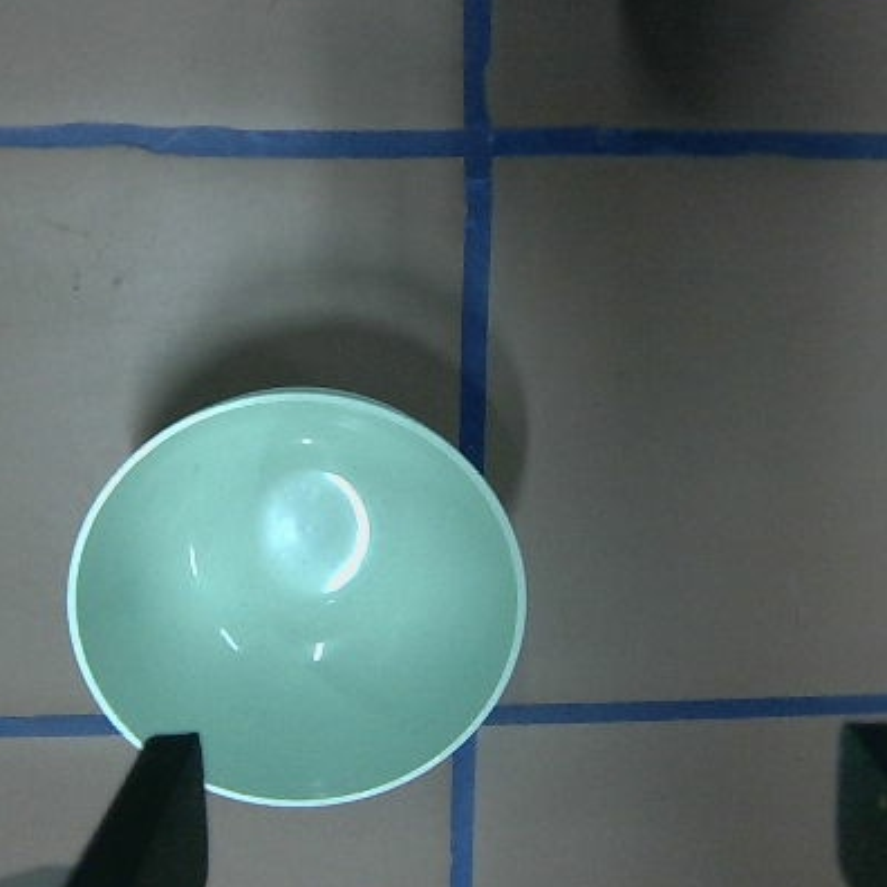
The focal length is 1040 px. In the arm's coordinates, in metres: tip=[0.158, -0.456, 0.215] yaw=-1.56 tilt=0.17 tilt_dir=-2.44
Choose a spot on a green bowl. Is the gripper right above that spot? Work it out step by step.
Green bowl: at (296, 601)
Going straight down, the gripper lands at: (404, 390)
Gap right in the picture ~ -0.042 m
Gap up in the picture ~ -0.076 m
Picture right, in the arm's axes = (cos(yaw), sin(yaw)) = (cos(-1.56), sin(-1.56)) = (0.011, -1.000)
Picture up, in the arm's axes = (-sin(yaw), cos(yaw)) = (1.000, 0.011)
Move = gap right * picture right + gap up * picture up = -0.042 * (0.011, -1.000) + (-0.076) * (1.000, 0.011) = (-0.076, 0.041) m
Target = tip + move = (0.158, -0.456) + (-0.076, 0.041) = (0.082, -0.415) m
Length of the move = sqrt((-0.076)**2 + 0.041**2) = 0.086 m
Lined up (within 0.02 m)? 0.086 >= 0.02, so no
